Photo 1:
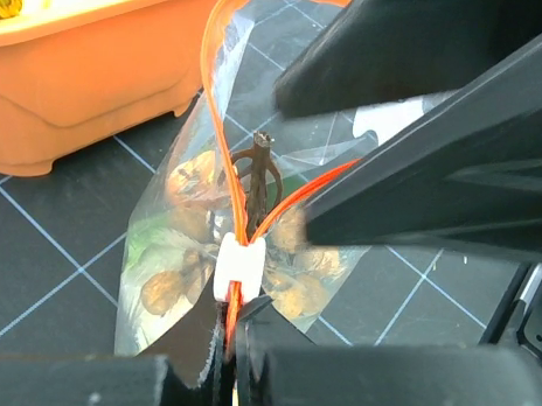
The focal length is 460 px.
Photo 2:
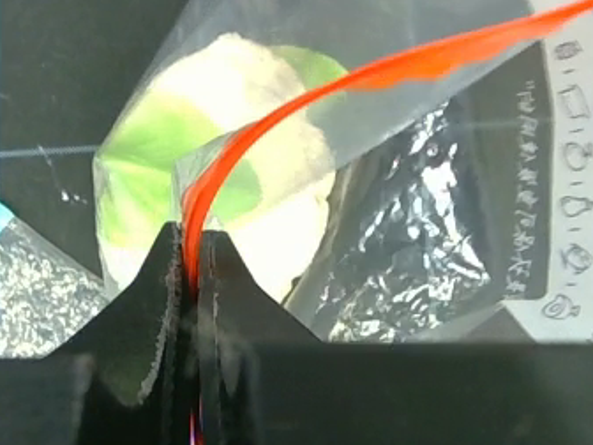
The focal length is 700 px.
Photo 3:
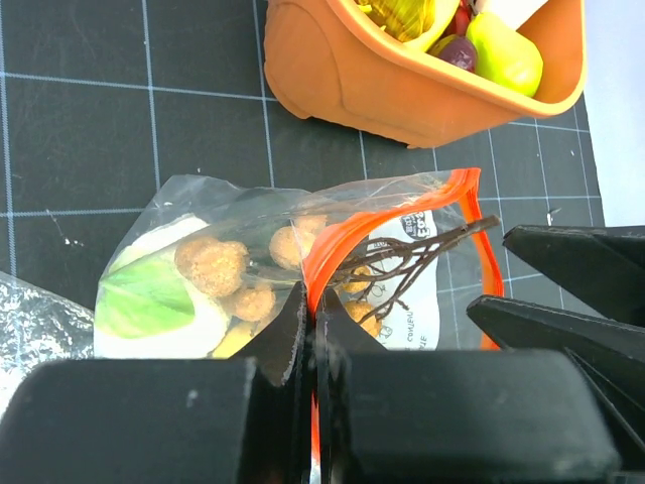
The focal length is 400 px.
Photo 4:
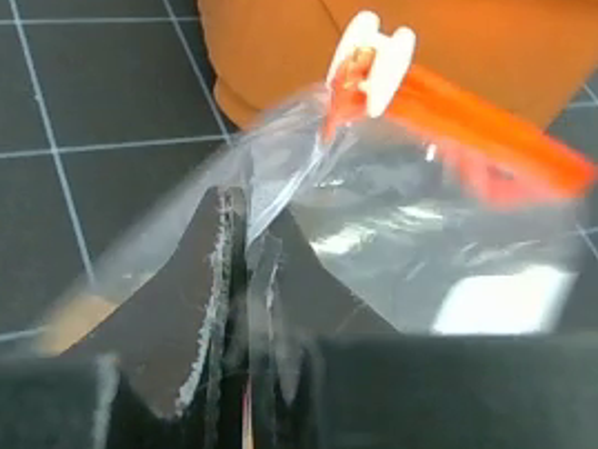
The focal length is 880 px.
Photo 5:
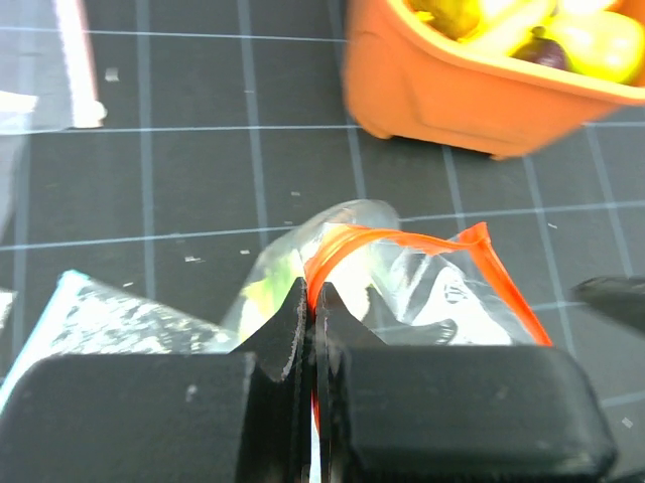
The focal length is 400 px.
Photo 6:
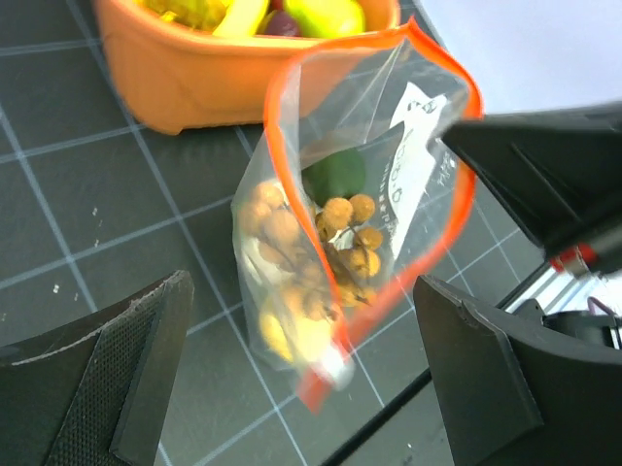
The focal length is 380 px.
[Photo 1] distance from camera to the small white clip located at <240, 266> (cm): 10.8
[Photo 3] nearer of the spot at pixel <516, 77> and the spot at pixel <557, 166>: spot at pixel <516, 77>
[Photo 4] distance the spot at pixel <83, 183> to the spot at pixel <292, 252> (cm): 36.8
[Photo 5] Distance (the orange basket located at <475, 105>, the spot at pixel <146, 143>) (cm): 30.0
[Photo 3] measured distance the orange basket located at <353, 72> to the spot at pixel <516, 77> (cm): 16.1
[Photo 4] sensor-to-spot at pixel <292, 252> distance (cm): 11.6
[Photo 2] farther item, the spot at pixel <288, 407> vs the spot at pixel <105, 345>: spot at pixel <105, 345>
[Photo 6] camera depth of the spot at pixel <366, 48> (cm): 21.9
